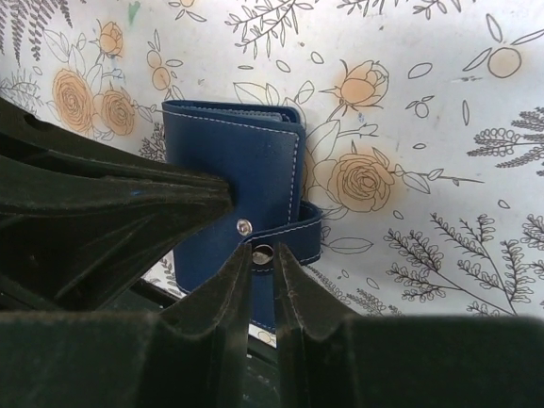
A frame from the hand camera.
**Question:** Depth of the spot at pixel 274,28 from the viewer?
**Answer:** 15.2 centimetres.

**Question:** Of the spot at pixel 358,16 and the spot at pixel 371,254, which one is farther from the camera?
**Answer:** The spot at pixel 371,254.

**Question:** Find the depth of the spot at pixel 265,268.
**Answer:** 16.1 centimetres.

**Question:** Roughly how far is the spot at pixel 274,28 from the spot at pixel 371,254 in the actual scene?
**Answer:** 10.6 centimetres.

